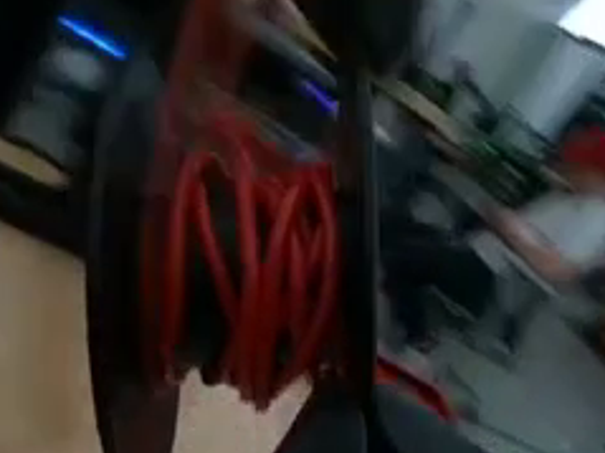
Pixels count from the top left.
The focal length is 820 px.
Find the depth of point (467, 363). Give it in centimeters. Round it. 394cm
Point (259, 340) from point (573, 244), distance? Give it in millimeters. 3112mm
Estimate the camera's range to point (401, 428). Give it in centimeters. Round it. 8cm
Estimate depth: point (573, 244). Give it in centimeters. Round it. 306cm
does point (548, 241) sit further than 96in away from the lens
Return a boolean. True
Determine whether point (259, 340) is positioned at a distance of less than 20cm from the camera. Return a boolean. True
